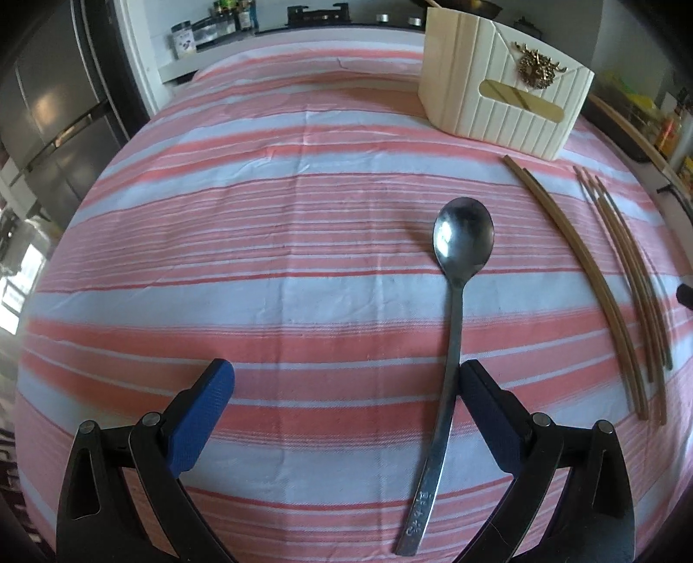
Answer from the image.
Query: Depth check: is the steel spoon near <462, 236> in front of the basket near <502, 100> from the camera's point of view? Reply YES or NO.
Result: YES
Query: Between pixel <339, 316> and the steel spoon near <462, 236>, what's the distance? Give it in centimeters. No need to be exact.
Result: 8 centimeters
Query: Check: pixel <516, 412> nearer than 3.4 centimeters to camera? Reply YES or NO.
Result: NO
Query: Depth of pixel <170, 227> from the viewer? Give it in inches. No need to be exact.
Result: 6 inches
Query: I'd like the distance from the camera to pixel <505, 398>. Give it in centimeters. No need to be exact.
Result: 7 centimeters
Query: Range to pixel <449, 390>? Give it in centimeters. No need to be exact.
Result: 10 centimeters
